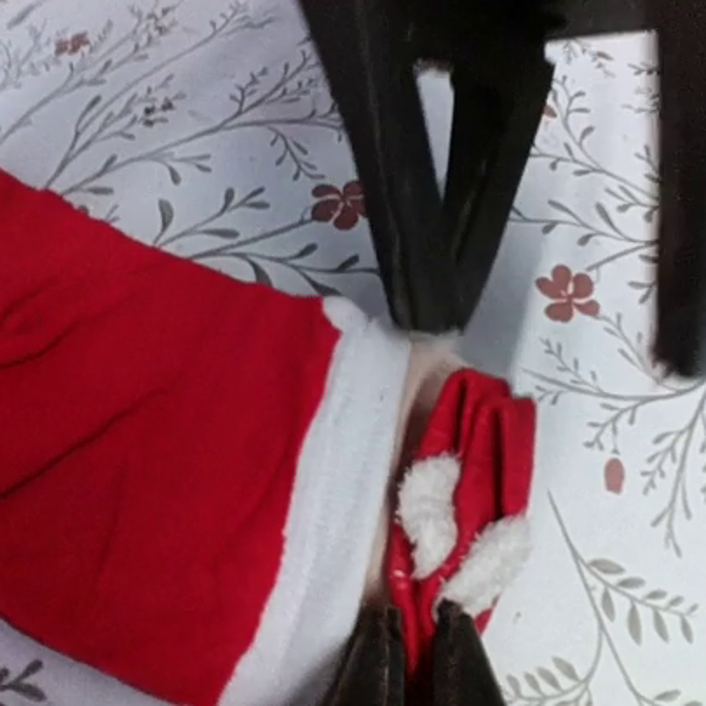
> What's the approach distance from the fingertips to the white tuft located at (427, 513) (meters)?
0.010 m
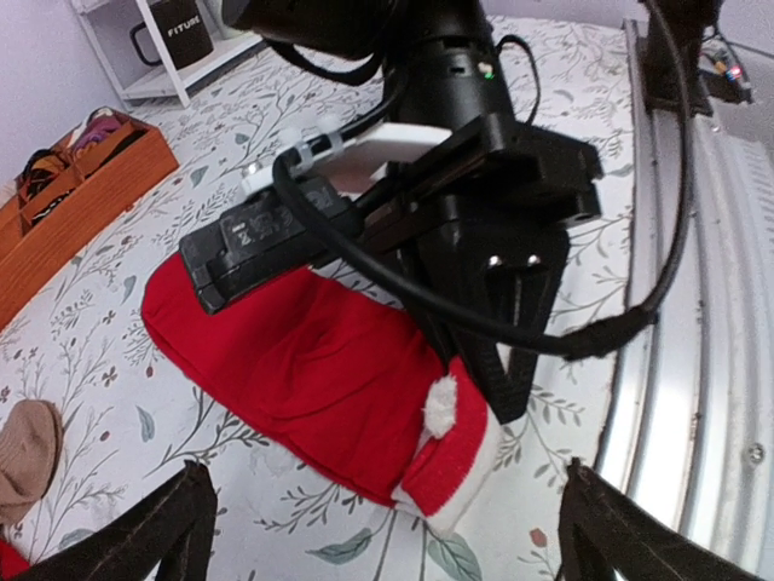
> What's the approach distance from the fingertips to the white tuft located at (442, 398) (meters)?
0.048 m
